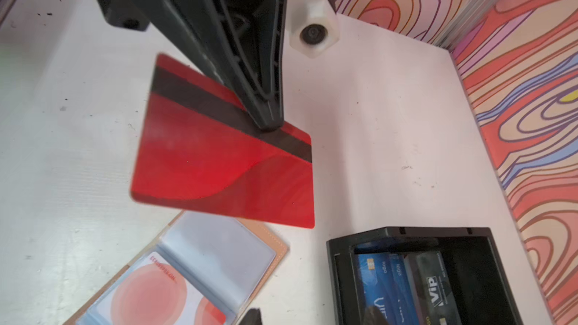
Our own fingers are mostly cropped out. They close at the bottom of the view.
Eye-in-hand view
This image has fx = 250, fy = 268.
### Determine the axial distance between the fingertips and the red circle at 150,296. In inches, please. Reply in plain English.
The approach-axis offset between the TCP and the red circle at 150,296 is 3.3 inches.

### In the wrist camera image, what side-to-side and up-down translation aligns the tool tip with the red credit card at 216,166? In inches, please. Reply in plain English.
Lining up the fingers on the red credit card means moving them 1.4 inches to the left and 1.9 inches up.

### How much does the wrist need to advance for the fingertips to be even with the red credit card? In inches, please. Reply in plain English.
Measured along the approach axis, the fingertips are short of the red credit card by 1.0 inches.

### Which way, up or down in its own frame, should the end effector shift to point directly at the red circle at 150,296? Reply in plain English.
In the tool frame, the vertical direction toward the red circle at 150,296 is down.

